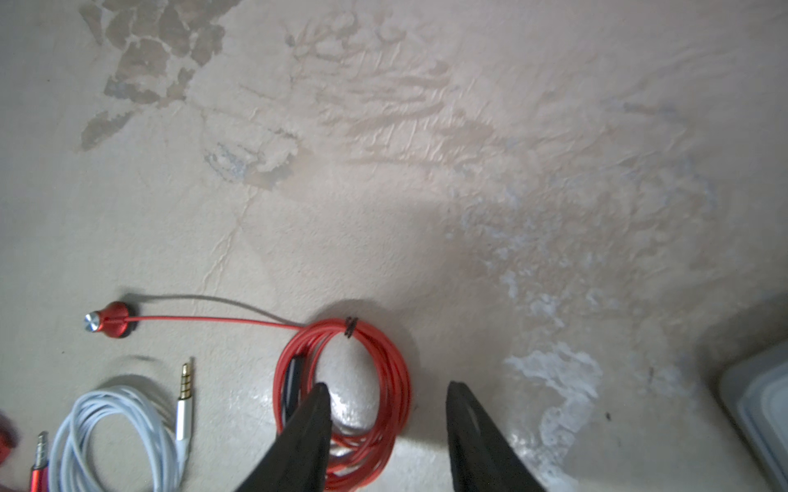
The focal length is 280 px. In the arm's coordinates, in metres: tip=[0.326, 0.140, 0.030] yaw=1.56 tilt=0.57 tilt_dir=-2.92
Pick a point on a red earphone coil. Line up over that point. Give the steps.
Red earphone coil: at (367, 335)
Spot straight below the gripper: (396, 385)
Offset right in the image ≈ -0.011 m
Offset up in the image ≈ 0.018 m
Image right, in the arm's axes = (cos(yaw), sin(yaw)) = (cos(1.56), sin(1.56)) = (0.011, 1.000)
Image up, in the arm's axes = (-sin(yaw), cos(yaw)) = (-1.000, 0.011)
Move = offset right × image right + offset up × image up = -0.011 × (0.011, 1.000) + 0.018 × (-1.000, 0.011) = (-0.018, -0.011) m
New position = tip + move = (0.326, 0.140) + (-0.018, -0.011) = (0.308, 0.129) m
Distance to move = √((-0.018)² + (-0.011)²) = 0.021 m
Lined up to begin with (within 0.02 m)? 0.021 ≥ 0.02, so no
